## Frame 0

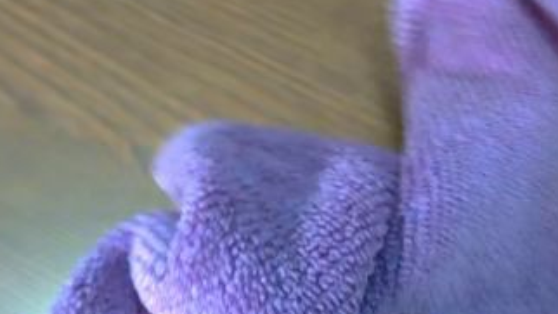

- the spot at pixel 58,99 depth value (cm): 36
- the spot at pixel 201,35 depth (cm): 36
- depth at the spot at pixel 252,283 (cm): 8
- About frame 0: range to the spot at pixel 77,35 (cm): 37
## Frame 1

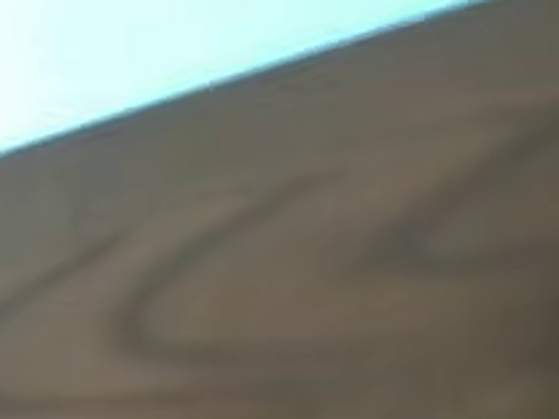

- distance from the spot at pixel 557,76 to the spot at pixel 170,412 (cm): 18
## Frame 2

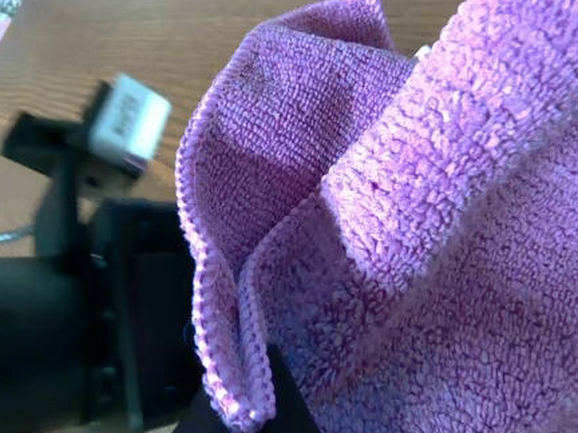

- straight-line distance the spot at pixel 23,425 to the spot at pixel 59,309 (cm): 3
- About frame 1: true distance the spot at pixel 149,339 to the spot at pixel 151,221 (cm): 5
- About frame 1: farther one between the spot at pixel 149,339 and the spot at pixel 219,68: spot at pixel 219,68
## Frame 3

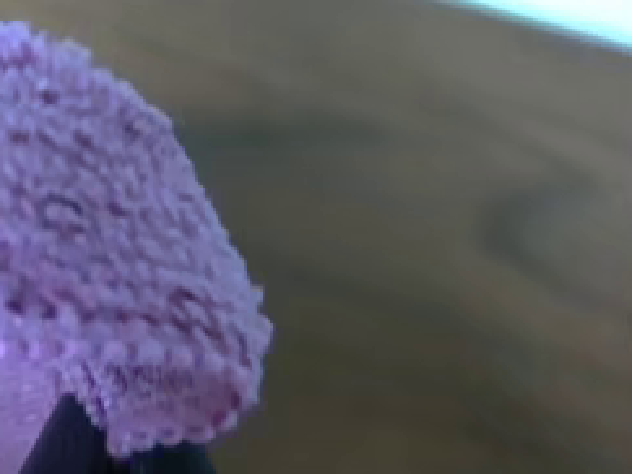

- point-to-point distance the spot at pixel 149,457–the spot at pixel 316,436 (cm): 17
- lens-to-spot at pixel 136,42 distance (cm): 26
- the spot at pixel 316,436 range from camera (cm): 24
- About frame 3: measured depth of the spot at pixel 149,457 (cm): 8
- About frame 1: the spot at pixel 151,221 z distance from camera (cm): 36
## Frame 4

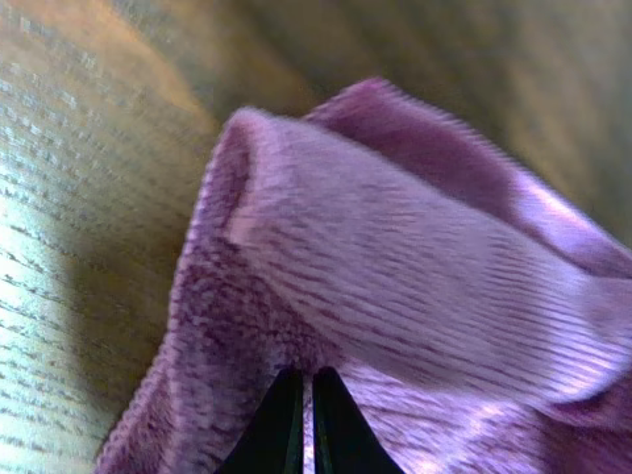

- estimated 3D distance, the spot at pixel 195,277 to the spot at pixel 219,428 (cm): 3
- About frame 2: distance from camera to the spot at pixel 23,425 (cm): 11
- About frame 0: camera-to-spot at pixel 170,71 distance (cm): 35
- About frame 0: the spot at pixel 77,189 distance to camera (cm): 35
